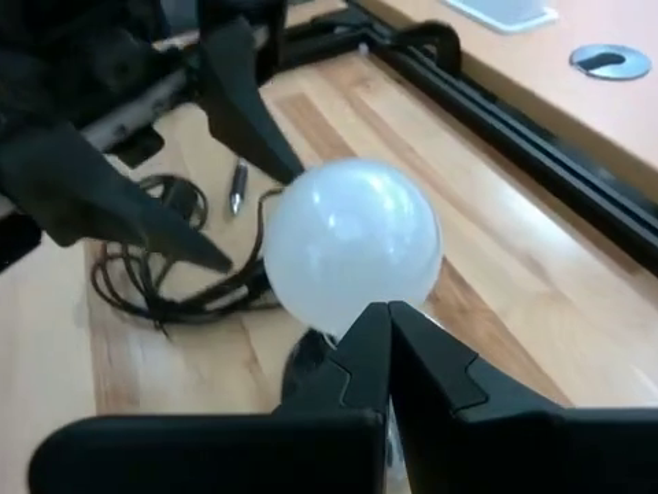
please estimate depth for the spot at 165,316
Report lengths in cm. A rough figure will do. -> 29
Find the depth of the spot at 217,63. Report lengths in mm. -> 183
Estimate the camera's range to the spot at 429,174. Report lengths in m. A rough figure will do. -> 0.36
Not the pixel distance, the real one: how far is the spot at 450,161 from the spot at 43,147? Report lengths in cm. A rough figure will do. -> 29
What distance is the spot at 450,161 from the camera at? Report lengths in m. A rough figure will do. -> 0.37
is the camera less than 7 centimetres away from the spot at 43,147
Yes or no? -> no
